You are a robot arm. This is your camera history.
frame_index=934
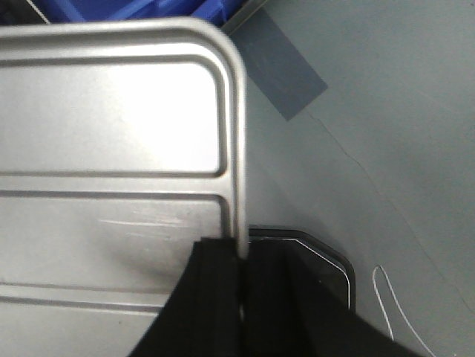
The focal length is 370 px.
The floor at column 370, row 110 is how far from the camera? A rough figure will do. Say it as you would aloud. ninety-three centimetres
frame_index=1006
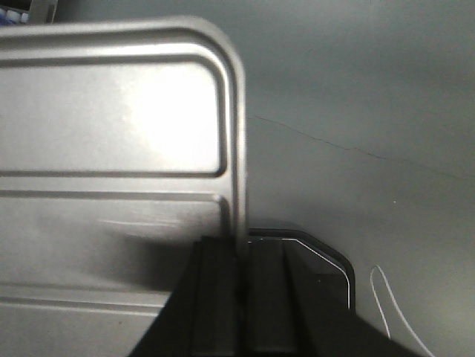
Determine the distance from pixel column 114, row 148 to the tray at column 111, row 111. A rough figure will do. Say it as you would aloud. one centimetre
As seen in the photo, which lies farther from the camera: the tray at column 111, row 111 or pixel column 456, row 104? pixel column 456, row 104
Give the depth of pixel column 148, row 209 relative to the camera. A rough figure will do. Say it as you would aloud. twelve centimetres
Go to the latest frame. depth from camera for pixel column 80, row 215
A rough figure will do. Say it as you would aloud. thirteen centimetres
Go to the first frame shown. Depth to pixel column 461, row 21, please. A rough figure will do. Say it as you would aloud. ninety-seven centimetres
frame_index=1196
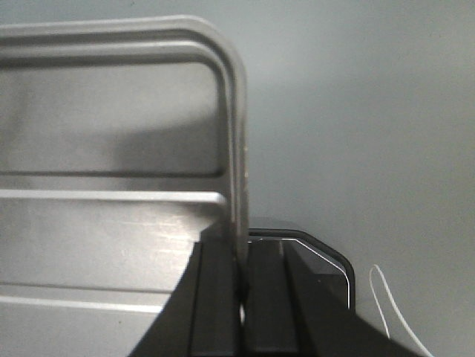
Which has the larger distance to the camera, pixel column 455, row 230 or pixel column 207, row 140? pixel column 455, row 230
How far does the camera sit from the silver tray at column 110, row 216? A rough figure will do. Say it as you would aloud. fourteen centimetres
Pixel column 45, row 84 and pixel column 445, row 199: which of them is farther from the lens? pixel column 445, row 199
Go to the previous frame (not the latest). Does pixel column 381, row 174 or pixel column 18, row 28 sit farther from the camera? pixel column 381, row 174
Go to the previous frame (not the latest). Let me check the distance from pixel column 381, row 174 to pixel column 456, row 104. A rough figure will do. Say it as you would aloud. twenty-six centimetres
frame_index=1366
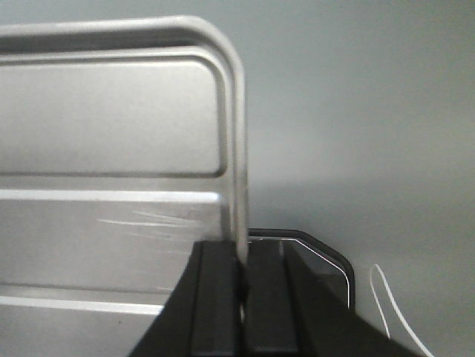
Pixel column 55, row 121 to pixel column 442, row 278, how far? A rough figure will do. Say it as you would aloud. one hundred fifty-three centimetres
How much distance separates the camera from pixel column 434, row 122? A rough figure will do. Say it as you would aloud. ninety-two centimetres
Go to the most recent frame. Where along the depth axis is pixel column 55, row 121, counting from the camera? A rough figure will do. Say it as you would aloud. twelve centimetres
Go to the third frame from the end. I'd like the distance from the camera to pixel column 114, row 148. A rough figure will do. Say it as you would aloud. twelve centimetres
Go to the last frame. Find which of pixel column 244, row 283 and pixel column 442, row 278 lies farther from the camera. pixel column 442, row 278
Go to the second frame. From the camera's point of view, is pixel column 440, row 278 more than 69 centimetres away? yes
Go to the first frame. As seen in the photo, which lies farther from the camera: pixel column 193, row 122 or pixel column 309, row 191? pixel column 309, row 191
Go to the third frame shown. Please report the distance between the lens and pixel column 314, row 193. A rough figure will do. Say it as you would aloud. ninety-four centimetres
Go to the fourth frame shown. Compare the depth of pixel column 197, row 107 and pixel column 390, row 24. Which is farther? pixel column 390, row 24
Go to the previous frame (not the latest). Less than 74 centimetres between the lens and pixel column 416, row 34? no
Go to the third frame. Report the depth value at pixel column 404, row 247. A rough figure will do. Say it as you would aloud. ninety centimetres
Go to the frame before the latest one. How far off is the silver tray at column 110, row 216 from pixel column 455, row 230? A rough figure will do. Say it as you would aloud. one hundred forty centimetres
